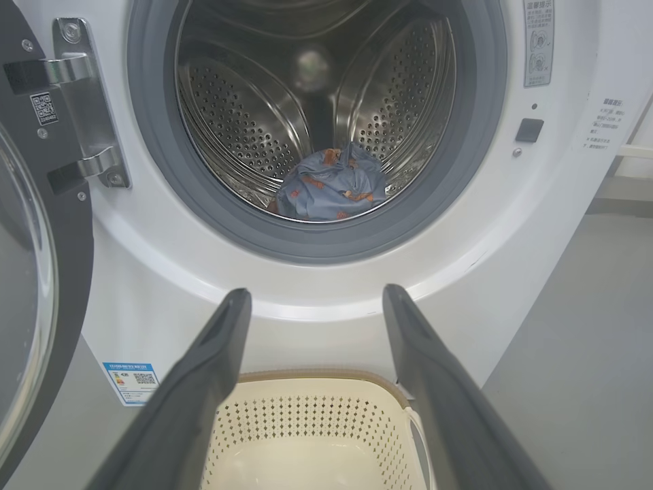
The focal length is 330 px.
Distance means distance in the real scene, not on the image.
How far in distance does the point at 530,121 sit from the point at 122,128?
1.193ft

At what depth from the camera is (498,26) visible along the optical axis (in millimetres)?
249

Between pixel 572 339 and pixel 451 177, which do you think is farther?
pixel 572 339

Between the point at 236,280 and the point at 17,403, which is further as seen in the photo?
the point at 236,280

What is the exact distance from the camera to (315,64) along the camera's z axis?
1.863ft

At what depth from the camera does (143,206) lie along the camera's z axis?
32.0 cm

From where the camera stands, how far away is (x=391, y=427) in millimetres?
435

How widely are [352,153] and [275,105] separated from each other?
0.197 meters

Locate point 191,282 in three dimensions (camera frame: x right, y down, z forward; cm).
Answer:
(-15.0, 4.2, 36.7)

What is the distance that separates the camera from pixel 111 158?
282 mm

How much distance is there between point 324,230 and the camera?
39.2 centimetres

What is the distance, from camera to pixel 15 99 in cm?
19.3

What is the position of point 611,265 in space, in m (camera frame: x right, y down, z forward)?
(0.808, 0.058, 0.914)

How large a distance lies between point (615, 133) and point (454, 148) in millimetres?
145

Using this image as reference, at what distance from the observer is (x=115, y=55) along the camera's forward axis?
9.67 inches

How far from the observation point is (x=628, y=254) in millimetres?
967

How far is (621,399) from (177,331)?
73.9cm

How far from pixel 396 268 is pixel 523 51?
0.789ft

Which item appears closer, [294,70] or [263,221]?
[263,221]

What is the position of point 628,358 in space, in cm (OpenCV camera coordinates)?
(60.3, 22.8, 63.9)

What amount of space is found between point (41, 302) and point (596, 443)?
715 mm

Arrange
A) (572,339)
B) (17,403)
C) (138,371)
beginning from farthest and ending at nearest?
(572,339) > (138,371) > (17,403)

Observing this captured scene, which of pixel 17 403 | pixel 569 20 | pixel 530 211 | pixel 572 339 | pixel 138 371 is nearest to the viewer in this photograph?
pixel 17 403
